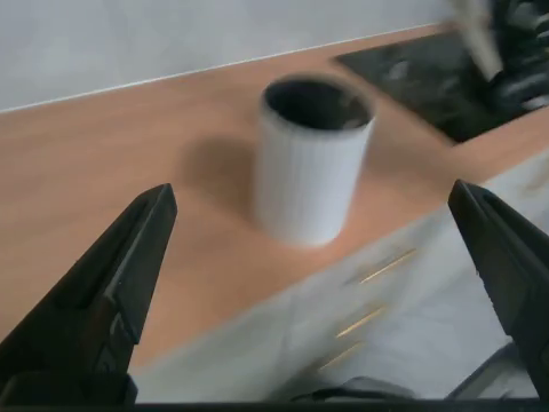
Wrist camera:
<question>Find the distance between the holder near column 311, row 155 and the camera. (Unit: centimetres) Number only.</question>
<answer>43.7</answer>
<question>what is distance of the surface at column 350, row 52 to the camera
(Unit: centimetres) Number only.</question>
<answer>110.1</answer>
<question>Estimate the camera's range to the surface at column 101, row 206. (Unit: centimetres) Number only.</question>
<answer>58.7</answer>
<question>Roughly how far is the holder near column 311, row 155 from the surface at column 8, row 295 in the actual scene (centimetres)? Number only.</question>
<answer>41.9</answer>
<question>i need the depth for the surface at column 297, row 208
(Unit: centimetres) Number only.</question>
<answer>50.6</answer>
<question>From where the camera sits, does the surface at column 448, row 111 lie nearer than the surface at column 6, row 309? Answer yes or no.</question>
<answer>no</answer>
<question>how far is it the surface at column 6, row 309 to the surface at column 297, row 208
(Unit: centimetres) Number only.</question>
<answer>38.6</answer>
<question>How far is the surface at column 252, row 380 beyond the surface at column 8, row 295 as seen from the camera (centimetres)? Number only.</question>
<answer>40.7</answer>
